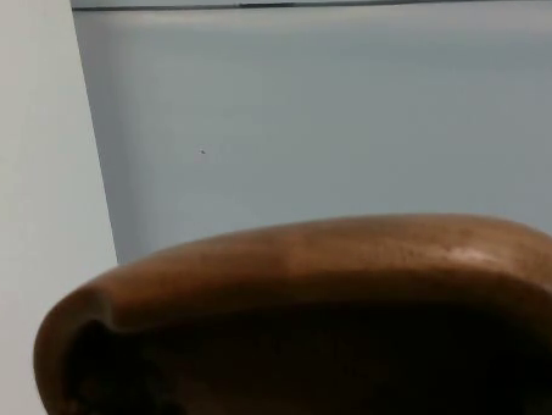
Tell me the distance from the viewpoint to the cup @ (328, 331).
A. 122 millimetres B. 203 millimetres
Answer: A. 122 millimetres
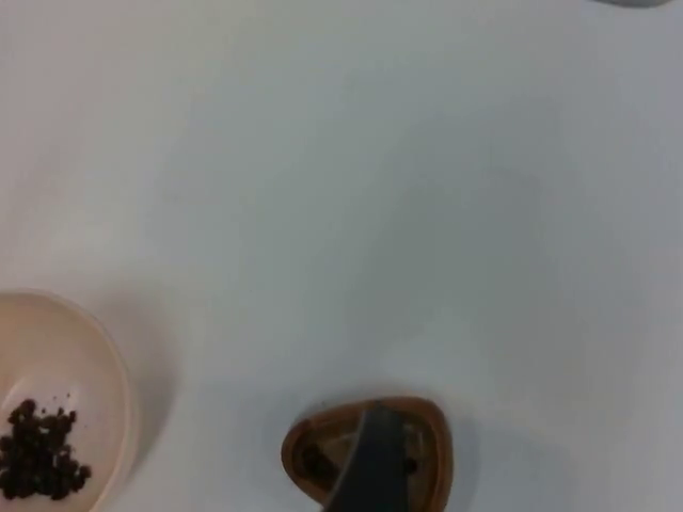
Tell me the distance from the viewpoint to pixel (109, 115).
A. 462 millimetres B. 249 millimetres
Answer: A. 462 millimetres
